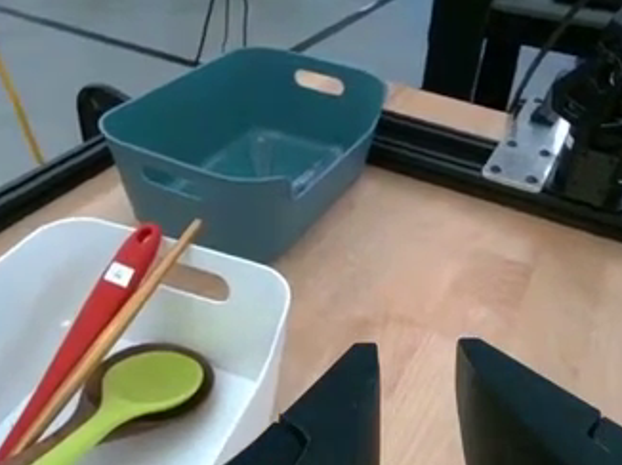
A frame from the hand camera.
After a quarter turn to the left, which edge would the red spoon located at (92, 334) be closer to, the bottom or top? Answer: bottom
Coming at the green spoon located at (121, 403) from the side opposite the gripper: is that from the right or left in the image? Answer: left
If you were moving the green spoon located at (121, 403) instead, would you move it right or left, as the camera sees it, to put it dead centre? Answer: right
